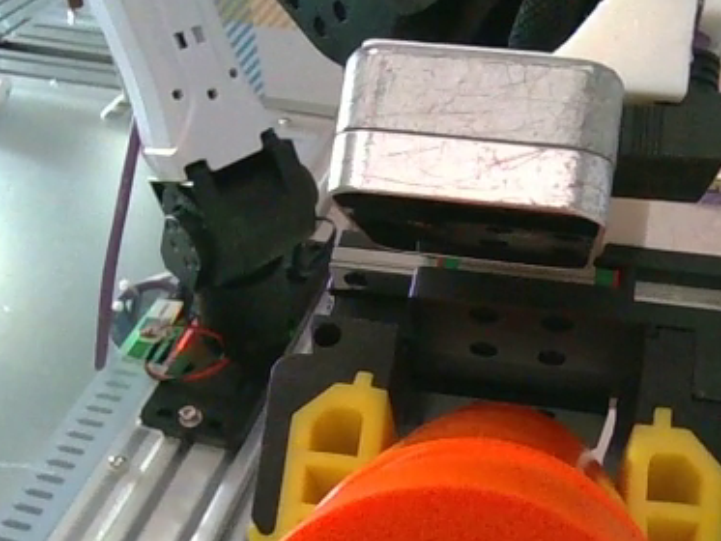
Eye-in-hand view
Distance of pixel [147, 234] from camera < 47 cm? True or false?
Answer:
False.
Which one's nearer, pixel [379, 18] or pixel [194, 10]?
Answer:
Should be pixel [379, 18].
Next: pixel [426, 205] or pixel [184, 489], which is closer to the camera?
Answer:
Pretty sure it's pixel [426, 205].
